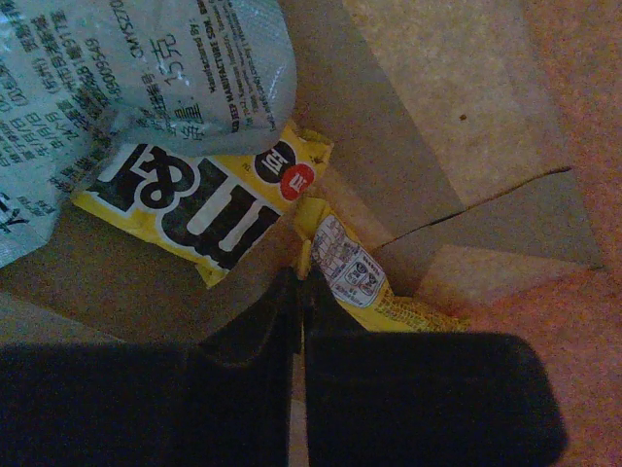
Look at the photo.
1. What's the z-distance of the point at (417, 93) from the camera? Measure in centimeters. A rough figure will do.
12 centimeters
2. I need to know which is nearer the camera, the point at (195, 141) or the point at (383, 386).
the point at (383, 386)
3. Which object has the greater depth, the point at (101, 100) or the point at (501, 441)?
the point at (101, 100)
